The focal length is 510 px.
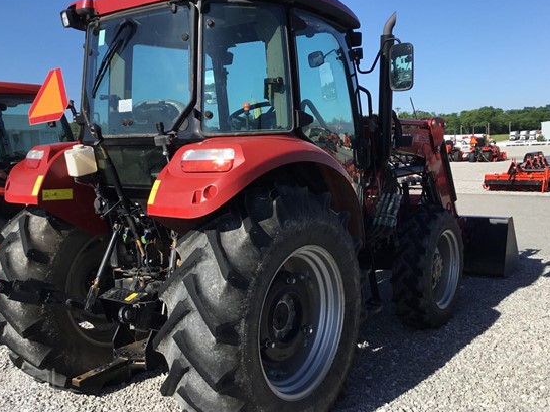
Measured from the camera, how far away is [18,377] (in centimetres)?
377

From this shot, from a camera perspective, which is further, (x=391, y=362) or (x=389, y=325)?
(x=389, y=325)

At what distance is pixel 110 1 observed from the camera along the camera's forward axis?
3184 mm

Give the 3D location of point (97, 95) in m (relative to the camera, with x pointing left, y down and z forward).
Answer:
(1.15, -0.72, 3.36)

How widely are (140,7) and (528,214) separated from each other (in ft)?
33.8

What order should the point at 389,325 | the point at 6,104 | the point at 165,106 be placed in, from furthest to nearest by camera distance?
the point at 6,104 > the point at 389,325 > the point at 165,106

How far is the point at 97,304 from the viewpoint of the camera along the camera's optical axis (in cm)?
308

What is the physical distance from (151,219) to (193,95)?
85cm

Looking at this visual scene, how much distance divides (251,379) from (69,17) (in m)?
2.55

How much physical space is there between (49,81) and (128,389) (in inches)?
82.6

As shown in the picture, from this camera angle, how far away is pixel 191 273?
2.40 meters

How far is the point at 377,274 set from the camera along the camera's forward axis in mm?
6189

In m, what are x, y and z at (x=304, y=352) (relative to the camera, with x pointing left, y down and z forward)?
(-0.18, 0.87, 3.06)

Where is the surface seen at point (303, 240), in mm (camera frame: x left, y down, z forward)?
(-152, 181, 2714)

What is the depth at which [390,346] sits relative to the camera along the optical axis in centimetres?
406

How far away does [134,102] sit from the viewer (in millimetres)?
3145

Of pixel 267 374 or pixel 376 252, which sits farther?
pixel 376 252

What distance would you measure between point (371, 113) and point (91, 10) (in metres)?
2.20

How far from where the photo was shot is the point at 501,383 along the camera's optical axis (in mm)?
3354

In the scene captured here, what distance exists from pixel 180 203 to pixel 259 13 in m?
1.30

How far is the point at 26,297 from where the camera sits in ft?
9.88

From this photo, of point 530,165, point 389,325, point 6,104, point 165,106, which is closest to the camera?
point 165,106

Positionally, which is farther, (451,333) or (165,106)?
(451,333)
